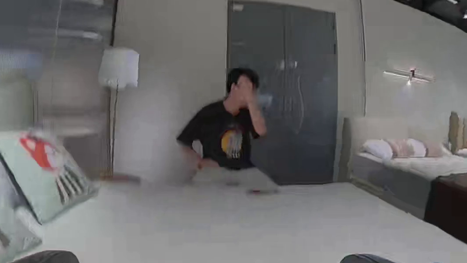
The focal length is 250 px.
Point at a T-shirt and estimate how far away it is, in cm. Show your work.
Pixel: (226, 135)
Edge pixels: (193, 116), (250, 146)
Span in the image = sqrt((250 - 193)^2 + (146 - 116)^2) = 64 px
Real span: about 44.1 cm
Distance from the camera = focal length * real span / span in the image = 250 * 44.1 / 64 = 172.3 cm
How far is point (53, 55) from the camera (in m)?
1.569
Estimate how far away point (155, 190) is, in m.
1.229
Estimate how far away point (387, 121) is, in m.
2.767
